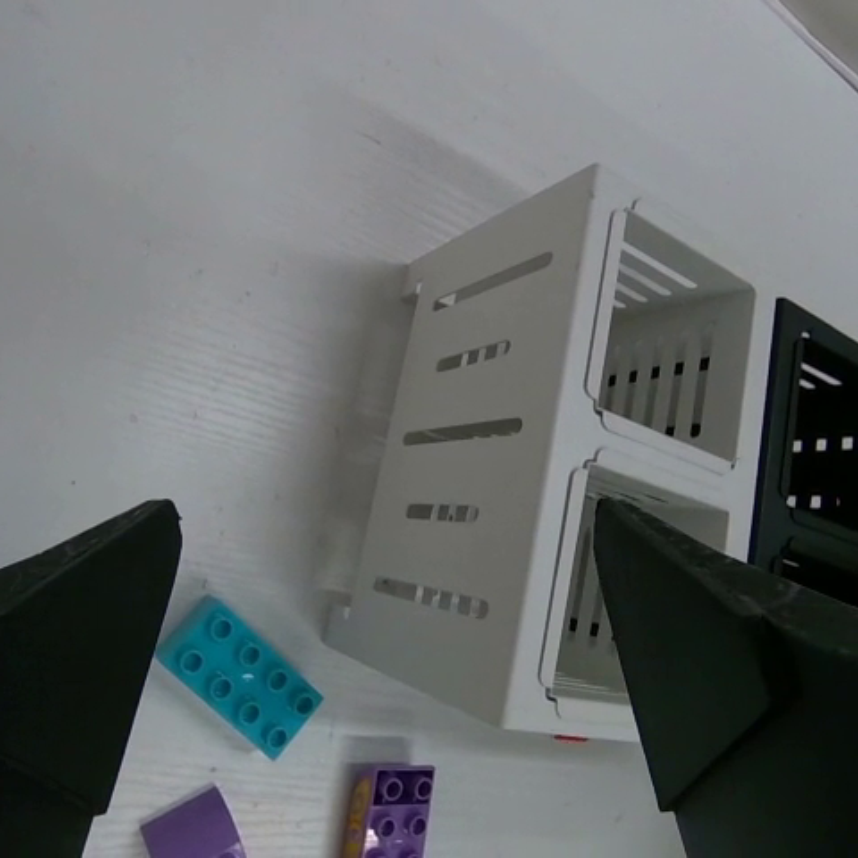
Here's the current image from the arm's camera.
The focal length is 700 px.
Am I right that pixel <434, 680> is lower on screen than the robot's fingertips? yes
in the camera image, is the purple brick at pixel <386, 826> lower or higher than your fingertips lower
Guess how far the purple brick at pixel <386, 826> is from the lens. about 0.302 metres
